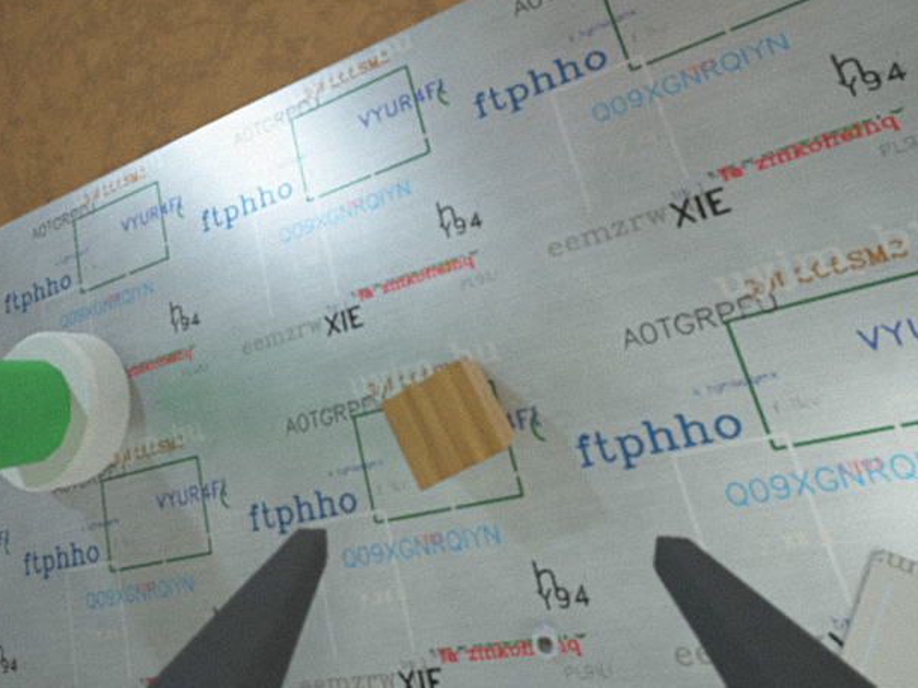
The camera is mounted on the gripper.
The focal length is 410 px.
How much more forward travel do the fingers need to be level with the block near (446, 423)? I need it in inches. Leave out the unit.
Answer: 2.6
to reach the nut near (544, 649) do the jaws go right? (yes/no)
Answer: Yes.
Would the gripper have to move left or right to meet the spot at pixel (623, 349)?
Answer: right
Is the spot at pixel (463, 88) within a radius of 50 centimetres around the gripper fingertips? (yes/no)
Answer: Yes.
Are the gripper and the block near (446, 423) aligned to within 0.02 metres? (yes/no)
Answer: Yes.
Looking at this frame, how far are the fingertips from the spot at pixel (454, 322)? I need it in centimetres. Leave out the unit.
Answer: 11.6
